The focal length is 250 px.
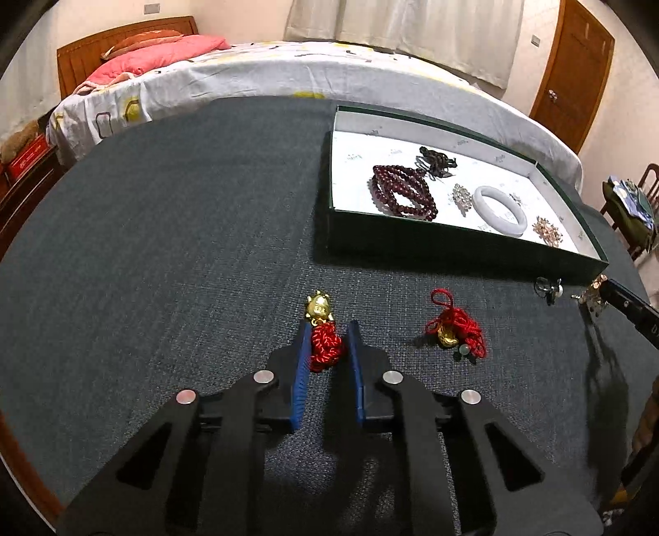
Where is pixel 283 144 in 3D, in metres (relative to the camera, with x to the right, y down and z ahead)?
(-0.051, -0.134, 0.252)

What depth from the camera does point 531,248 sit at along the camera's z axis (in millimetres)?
145

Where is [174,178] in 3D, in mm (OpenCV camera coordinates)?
(-151, -86, 203)

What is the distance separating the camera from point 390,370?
0.085m

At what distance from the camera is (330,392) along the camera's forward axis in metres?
0.110

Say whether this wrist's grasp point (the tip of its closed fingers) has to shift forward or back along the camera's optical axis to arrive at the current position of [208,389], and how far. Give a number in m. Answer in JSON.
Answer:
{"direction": "back", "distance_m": 0.028}

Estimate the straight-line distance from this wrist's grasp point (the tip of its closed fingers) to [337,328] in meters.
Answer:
0.005

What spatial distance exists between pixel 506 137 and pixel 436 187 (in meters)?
0.468

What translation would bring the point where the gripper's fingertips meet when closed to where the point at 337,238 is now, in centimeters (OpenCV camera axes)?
(0.5, -5.2, 2.1)

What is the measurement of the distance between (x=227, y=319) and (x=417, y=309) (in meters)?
0.109

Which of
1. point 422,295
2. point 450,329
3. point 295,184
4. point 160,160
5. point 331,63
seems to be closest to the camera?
point 450,329

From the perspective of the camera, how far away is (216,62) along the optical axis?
0.443 meters

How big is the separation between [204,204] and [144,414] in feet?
0.515

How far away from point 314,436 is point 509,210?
0.282m

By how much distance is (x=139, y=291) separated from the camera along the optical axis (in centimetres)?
12.9

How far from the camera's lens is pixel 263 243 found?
16.3 cm

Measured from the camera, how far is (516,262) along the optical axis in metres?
0.160

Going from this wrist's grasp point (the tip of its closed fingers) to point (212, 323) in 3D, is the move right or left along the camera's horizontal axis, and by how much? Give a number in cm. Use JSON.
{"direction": "left", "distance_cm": 6.3}

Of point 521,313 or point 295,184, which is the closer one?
point 521,313

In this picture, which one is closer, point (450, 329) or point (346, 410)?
point (346, 410)

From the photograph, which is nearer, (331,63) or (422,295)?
(422,295)

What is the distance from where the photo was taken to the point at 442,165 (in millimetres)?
239

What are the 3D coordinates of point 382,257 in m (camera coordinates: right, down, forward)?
(0.034, -0.006, 0.164)

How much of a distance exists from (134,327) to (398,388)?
14.3 centimetres

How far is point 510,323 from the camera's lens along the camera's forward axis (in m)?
0.141

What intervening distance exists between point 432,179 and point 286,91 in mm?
434

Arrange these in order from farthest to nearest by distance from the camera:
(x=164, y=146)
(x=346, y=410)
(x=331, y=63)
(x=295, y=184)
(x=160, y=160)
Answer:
(x=331, y=63) > (x=164, y=146) > (x=160, y=160) > (x=295, y=184) > (x=346, y=410)
